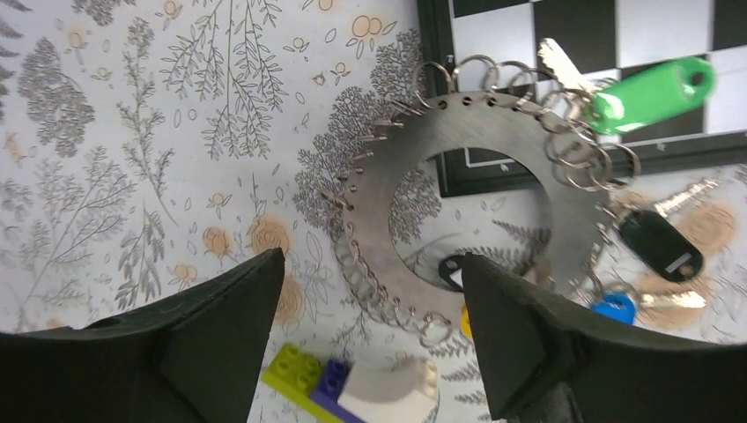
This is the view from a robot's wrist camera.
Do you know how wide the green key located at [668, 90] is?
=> Roughly 2.2cm.
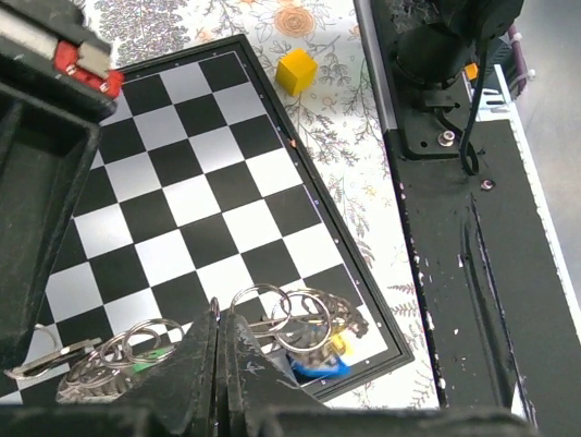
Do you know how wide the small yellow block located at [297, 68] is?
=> Roughly 3.5cm.
